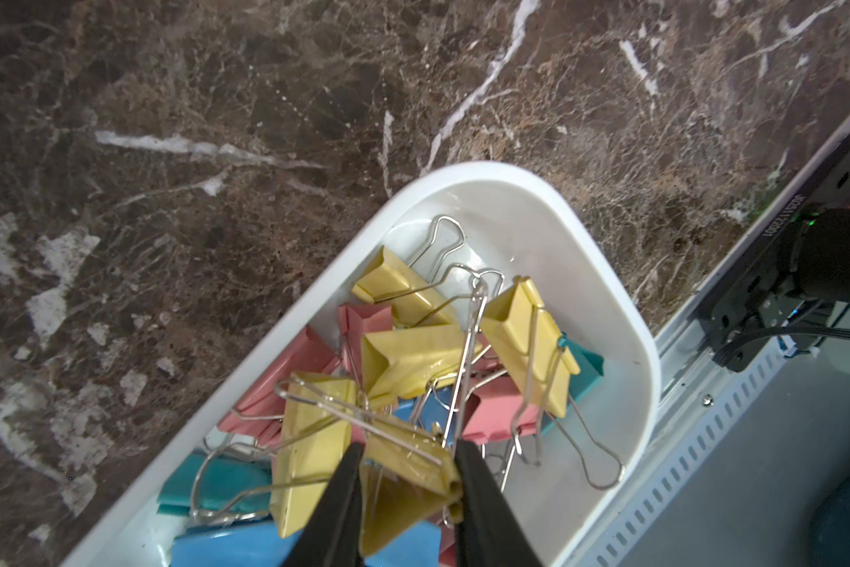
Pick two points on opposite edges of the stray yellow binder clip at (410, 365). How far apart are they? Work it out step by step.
Real span ≈ 3.8 cm
Endpoints: (362, 371), (460, 360)
Span in the image = √((460 - 362)² + (371 - 360)²) = 99 px
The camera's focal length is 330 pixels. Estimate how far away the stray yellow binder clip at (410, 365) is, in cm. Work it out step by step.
Depth = focal length × real span / span in the image = 330 × 3.8 / 99 = 12.7 cm
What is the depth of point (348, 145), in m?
0.153
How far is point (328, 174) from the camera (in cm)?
15.3
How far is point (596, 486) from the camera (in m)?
0.151
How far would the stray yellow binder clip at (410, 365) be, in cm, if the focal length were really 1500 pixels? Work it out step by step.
Depth = focal length × real span / span in the image = 1500 × 3.8 / 99 = 57.6 cm
